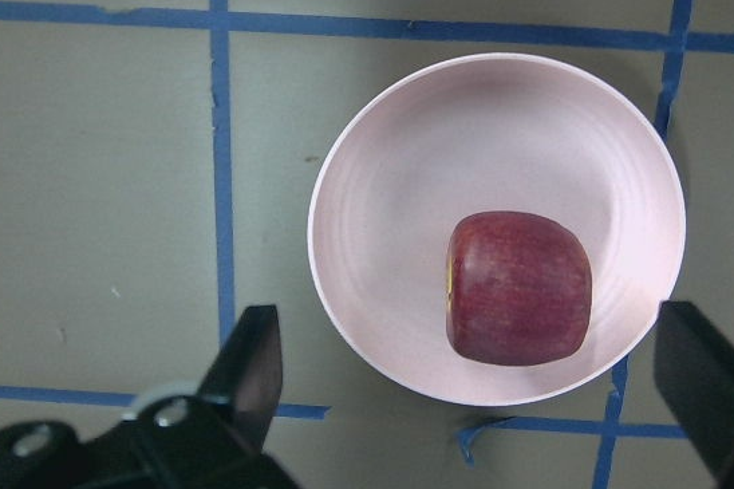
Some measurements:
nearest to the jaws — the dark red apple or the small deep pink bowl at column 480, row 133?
the dark red apple

